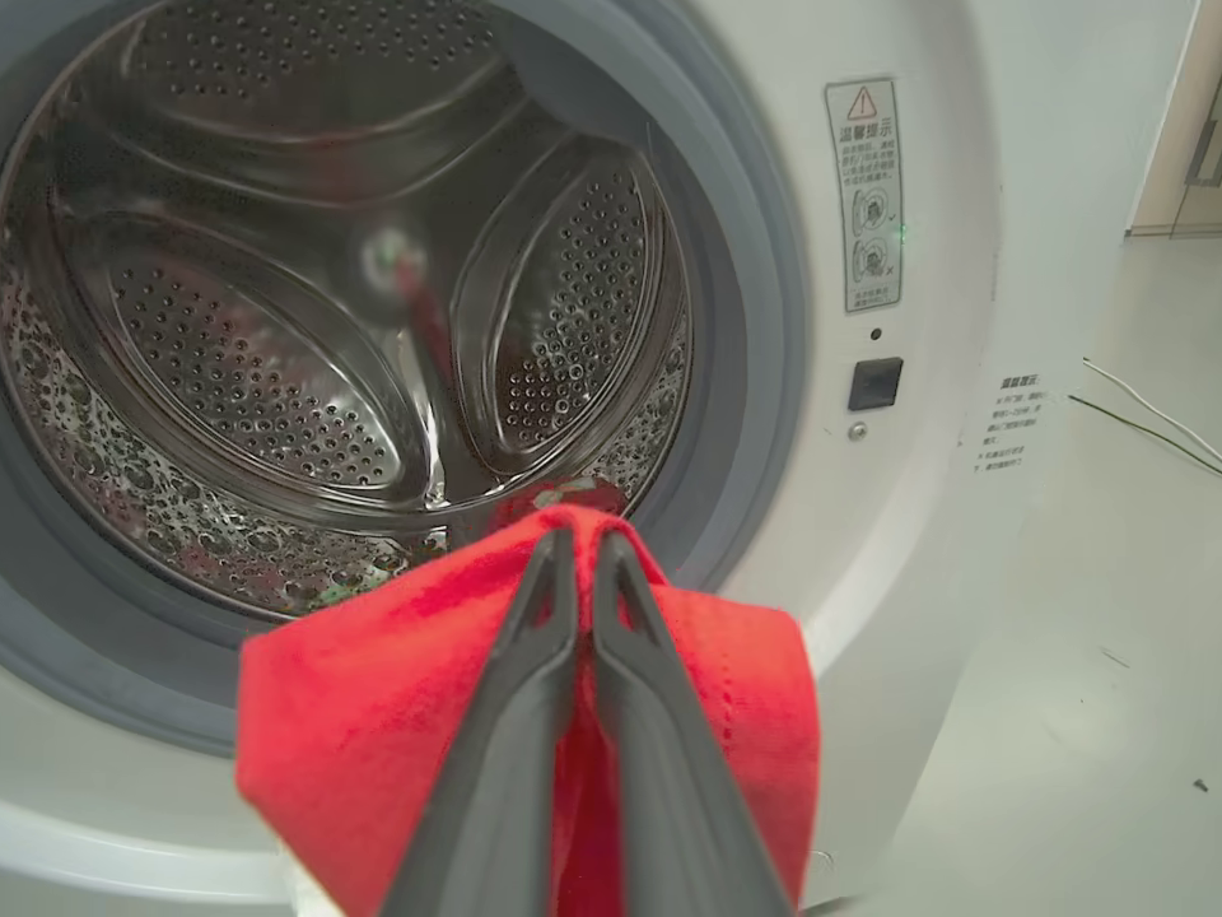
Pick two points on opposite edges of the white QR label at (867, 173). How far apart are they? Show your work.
Actual size ~ 7.8 cm
Edge pixels: (859, 82), (880, 305)
Apparent size = sqrt((880 - 859)**2 + (305 - 82)**2) = 224 px
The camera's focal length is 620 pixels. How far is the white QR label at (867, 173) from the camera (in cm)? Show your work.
Depth = focal length * actual size / apparent size = 620 * 7.8 / 224 = 21.6 cm
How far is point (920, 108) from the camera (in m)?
0.21
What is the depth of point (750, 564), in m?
0.30
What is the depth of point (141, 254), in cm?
46.4
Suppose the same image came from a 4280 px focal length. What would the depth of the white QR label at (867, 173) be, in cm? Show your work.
Depth = focal length * actual size / apparent size = 4280 * 7.8 / 224 = 149.0 cm
